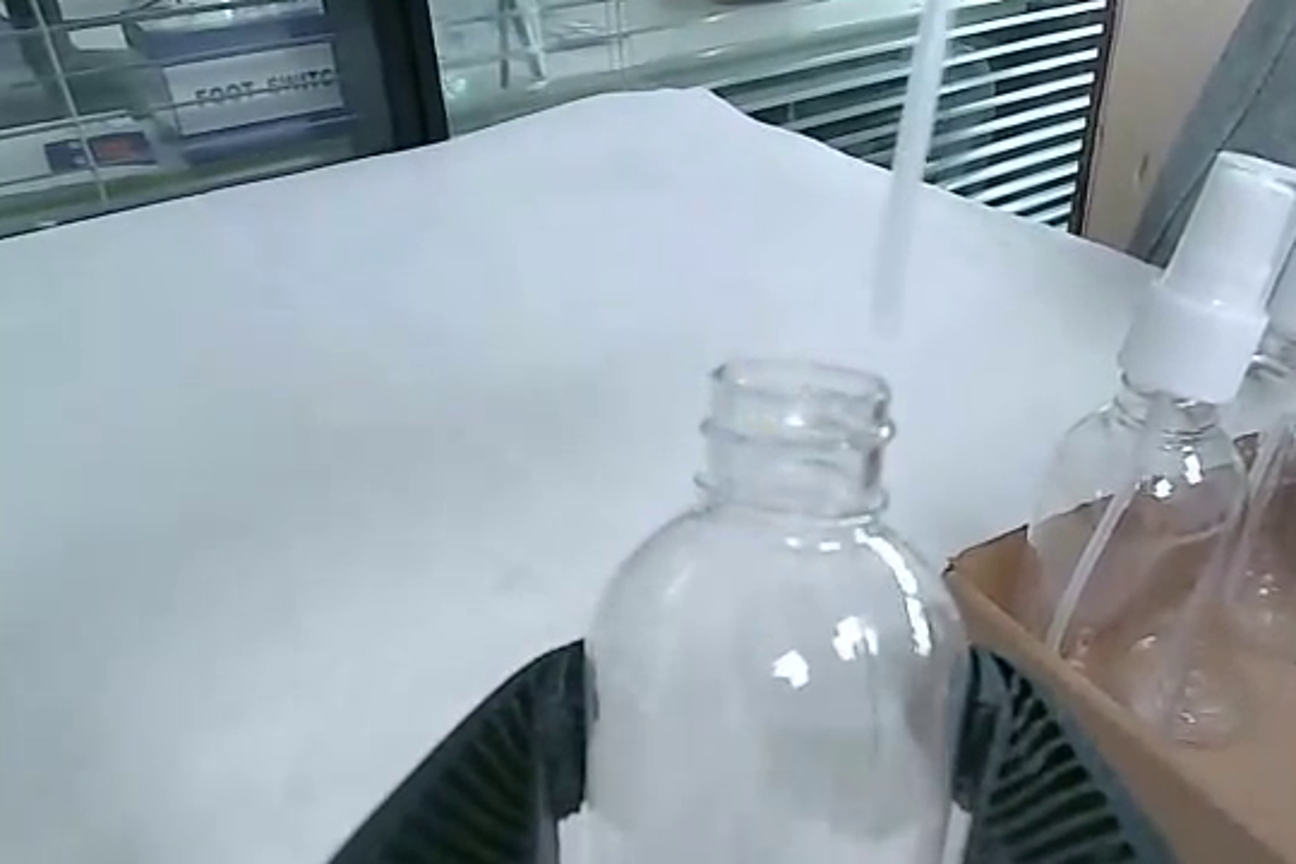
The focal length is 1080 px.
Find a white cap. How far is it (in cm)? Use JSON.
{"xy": [1198, 330], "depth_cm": 20.3}
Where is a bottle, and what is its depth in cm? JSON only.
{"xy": [1141, 502], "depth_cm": 22.7}
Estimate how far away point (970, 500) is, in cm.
38.3
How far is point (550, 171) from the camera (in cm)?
66.2
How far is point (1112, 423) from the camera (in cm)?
22.3
